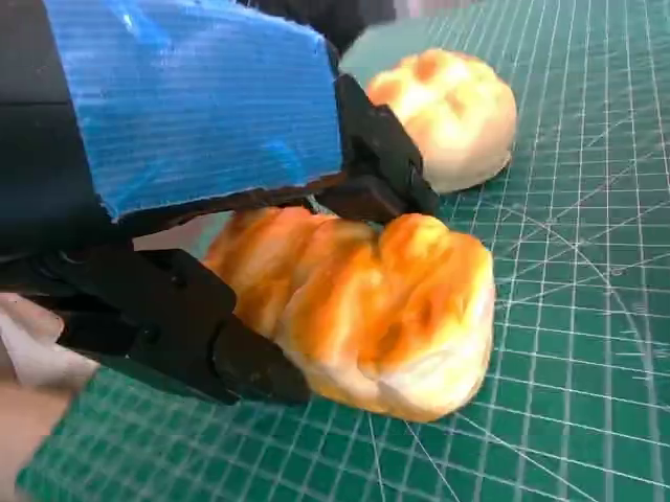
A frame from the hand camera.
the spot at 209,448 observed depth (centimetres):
14
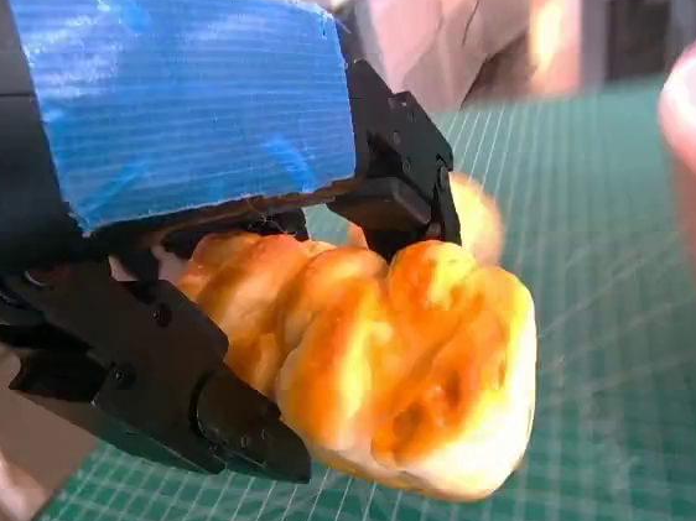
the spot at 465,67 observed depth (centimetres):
211
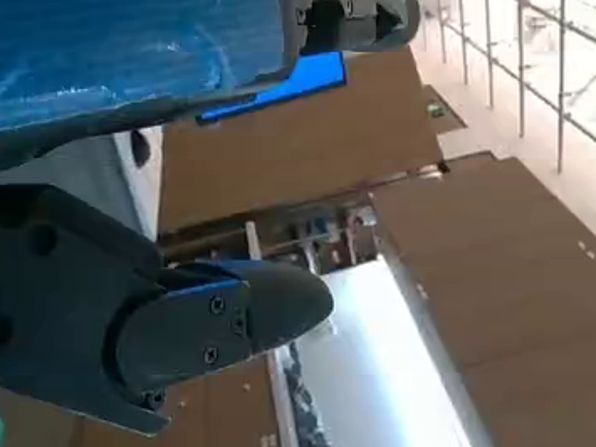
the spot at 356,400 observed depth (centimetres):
303
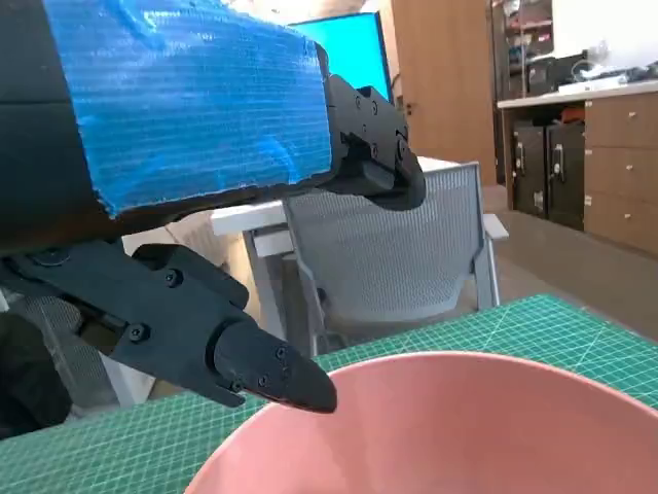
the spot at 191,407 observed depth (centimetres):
37
